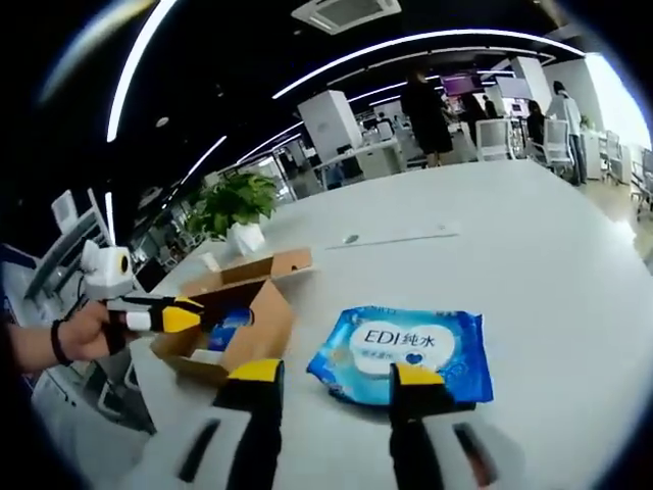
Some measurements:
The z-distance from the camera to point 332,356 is 215 millimeters.
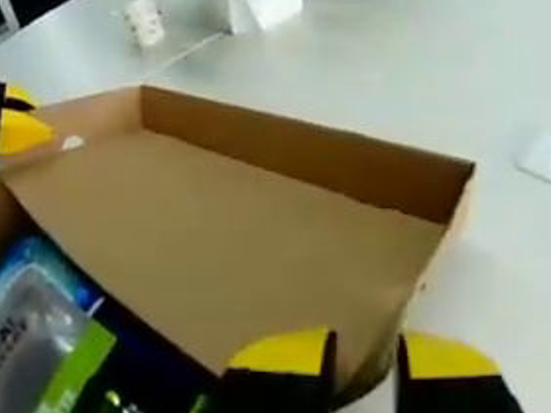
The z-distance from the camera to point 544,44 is 353 millimeters.
